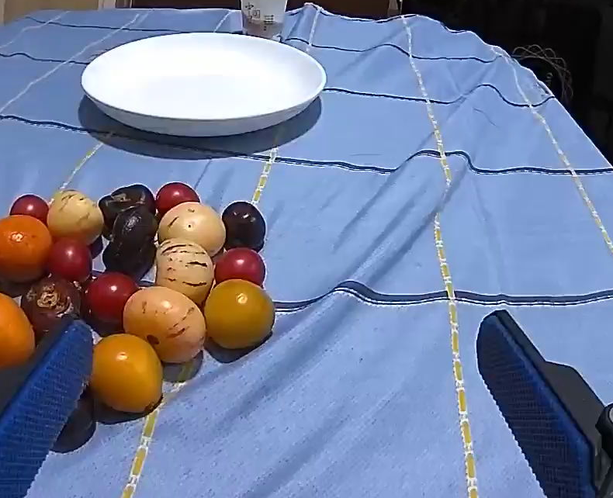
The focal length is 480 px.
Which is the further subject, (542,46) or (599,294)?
(542,46)

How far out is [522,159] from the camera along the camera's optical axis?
0.433 metres

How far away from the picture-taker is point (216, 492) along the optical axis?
0.190 m

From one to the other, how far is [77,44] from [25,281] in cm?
49.3

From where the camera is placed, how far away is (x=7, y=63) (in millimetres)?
524

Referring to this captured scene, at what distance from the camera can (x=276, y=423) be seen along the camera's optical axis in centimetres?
22.3

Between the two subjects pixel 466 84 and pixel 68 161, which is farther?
pixel 466 84

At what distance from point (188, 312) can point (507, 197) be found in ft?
0.949

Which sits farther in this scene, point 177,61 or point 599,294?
point 177,61

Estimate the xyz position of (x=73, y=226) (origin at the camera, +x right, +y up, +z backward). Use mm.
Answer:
(-146, 11, -275)

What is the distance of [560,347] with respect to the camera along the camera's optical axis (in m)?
0.268

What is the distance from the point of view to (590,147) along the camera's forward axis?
1.493 feet

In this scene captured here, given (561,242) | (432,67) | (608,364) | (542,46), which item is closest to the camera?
(608,364)

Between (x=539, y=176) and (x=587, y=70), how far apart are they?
51.22 inches

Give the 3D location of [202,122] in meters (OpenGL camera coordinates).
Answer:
(-0.085, 0.103, -0.375)

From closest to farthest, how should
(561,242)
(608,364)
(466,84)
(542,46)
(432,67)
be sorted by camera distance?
(608,364) < (561,242) < (466,84) < (432,67) < (542,46)

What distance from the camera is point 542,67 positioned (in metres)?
1.353

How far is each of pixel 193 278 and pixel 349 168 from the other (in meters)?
0.200

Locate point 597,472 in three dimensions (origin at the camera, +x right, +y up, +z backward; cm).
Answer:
(4.7, -3.8, -6.2)

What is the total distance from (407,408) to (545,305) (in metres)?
0.131

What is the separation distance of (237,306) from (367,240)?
4.82 inches

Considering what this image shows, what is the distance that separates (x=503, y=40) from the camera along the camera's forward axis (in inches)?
51.64

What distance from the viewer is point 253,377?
0.782ft
